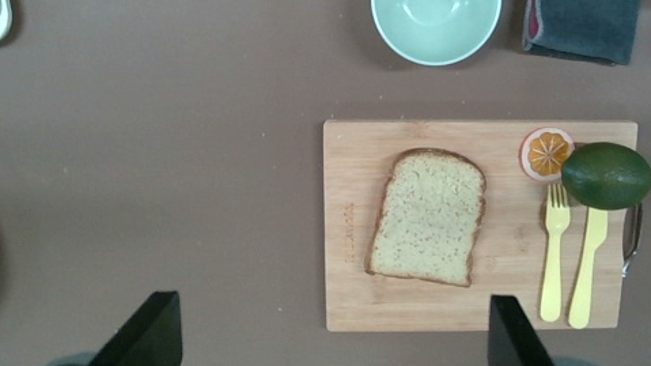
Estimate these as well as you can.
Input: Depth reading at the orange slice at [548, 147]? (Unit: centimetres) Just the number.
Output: 55
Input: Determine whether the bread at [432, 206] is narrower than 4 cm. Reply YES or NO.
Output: NO.
